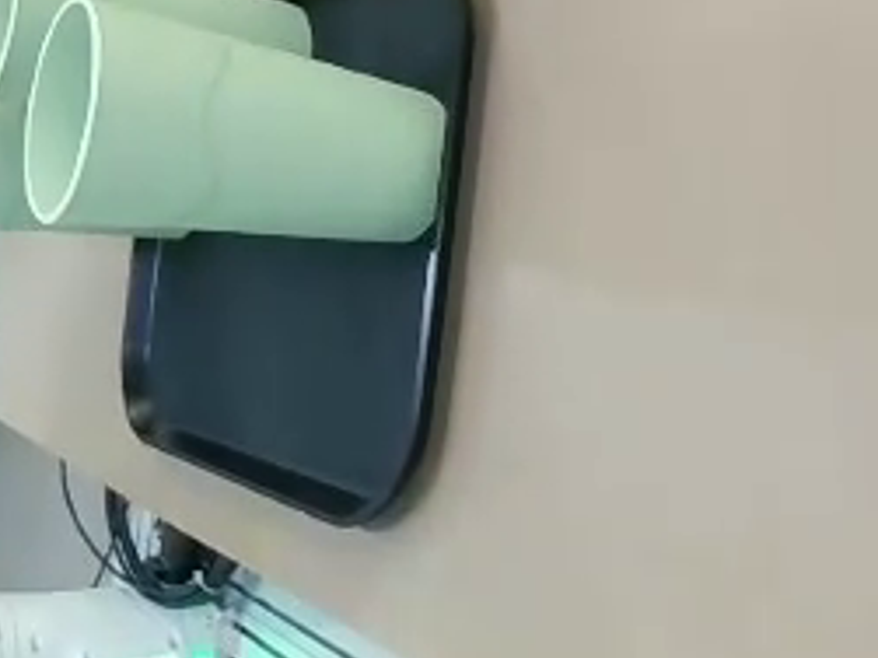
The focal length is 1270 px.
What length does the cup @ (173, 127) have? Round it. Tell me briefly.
close to 7 inches

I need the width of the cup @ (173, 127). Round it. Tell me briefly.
Maybe 3 inches.

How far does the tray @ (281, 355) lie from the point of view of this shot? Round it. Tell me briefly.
Somewhere near 25 inches.

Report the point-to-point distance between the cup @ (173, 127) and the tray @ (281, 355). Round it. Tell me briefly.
Roughly 8 inches.

